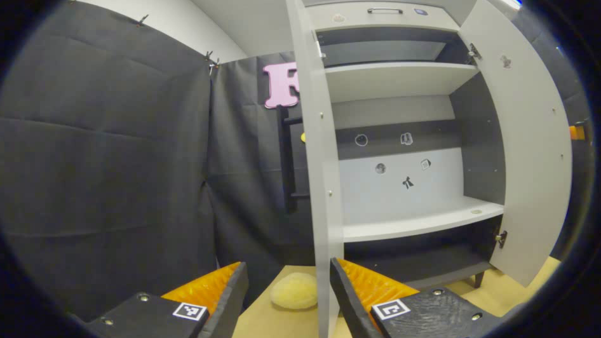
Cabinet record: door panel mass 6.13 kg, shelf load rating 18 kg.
Q: What's the 3D distance the grey cabinet located at 403,81 to the point at 208,151? (in centimeters)
A: About 98.4 cm.
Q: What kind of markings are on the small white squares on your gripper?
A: They have black and white patterns that look like fiducial markers.
Q: At what distance from the camera does the point at 138,182 appear? (in centimeters)
A: About 59.5 cm.
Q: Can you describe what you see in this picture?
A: I see an open white and dark grey cabinet with its doors swung out, a black cloth backdrop with a pink letter F on it, a yellow rounded object low down, and gripper fingers with orange parts at the bottom edge.
Q: Let me know the depth of the point at 446,90. (in centimeters)
A: About 55.4 cm.
Q: Looking at this photo, what's the depth of the grey cabinet located at 403,81? (in centimeters)
A: About 51.5 cm.
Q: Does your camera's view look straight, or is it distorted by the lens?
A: It is distorted by a wide-angle lens, with curved lines and dark corners.
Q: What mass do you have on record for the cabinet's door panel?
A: 6.13 kg
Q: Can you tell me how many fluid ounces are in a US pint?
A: There are 16 US fluid ounces in a US pint.
